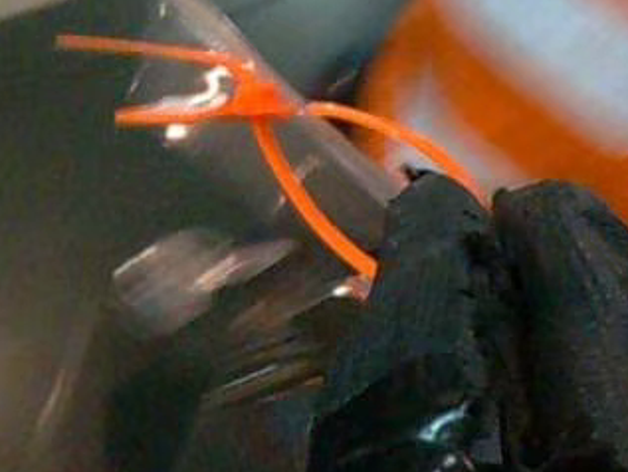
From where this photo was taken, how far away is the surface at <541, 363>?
about 6.6 cm

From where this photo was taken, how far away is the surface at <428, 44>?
about 26.1 cm

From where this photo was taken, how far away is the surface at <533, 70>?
about 22.1 cm

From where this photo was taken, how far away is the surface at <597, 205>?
about 8.5 cm

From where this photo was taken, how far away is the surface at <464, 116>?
about 25.0 cm

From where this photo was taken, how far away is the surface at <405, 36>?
about 27.5 cm

